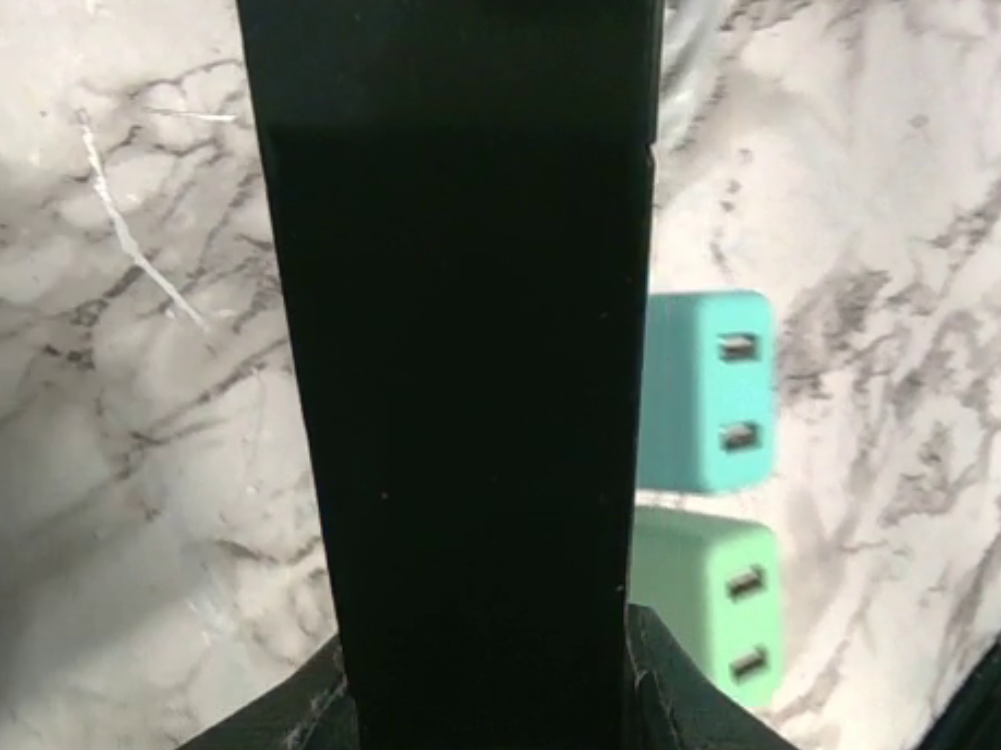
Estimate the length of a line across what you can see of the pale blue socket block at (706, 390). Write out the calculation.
Real size ≈ 3.8 cm
Edges: (706, 293), (706, 491)
Size in the image = 491 - 293 = 198 px
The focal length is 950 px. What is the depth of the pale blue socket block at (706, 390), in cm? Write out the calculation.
Depth = focal length · real size / size in the image = 950 · 3.8 / 198 = 18.2 cm
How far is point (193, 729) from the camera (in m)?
0.197
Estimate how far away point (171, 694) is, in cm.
19.3
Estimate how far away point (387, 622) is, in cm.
9.9
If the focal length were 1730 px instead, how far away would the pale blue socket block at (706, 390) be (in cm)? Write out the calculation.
Depth = focal length · real size / size in the image = 1730 · 3.8 / 198 = 33.2 cm
